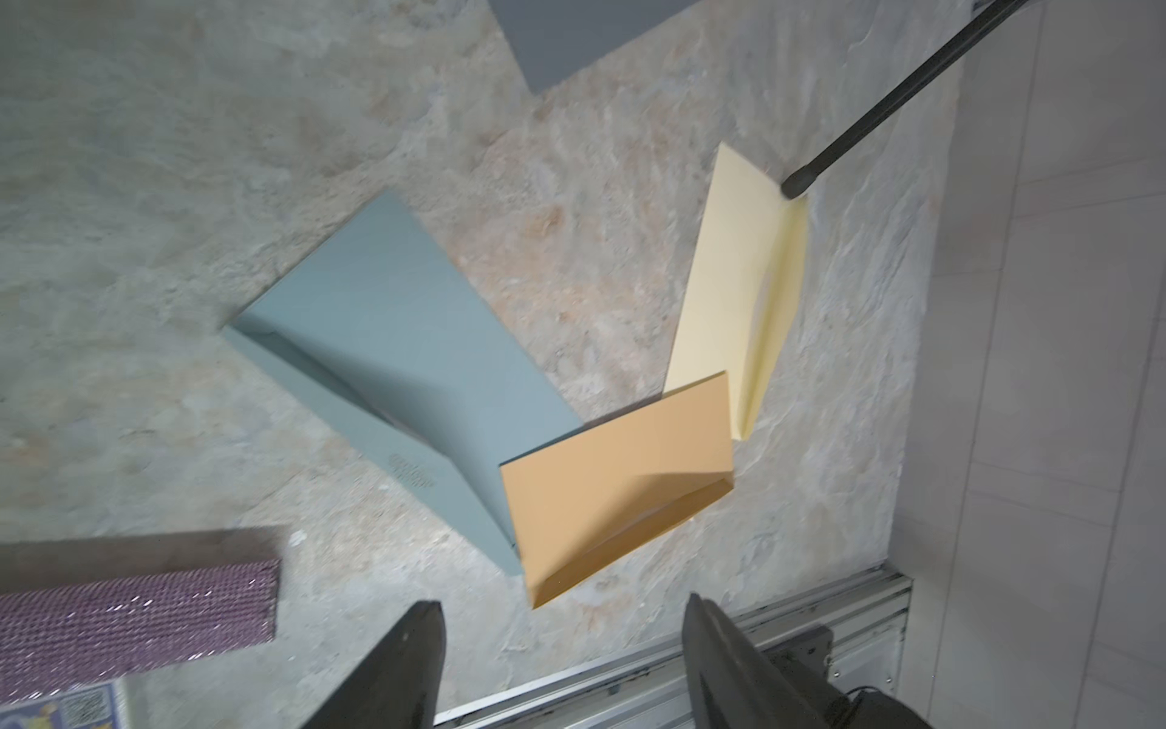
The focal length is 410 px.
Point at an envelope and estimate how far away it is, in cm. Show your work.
Location: (613, 484)
Edges: (601, 424), (650, 539)
Span in the image = sqrt((650 - 601)**2 + (539 - 424)**2) = 125 px
Real span ~ 10.5 cm
Depth = focal length * real span / span in the image = 410 * 10.5 / 125 = 34.4 cm
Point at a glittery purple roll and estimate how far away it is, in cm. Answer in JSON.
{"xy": [99, 631], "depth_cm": 16.9}
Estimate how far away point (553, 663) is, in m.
0.314
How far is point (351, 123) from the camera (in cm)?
21.2
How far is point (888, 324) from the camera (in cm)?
48.6
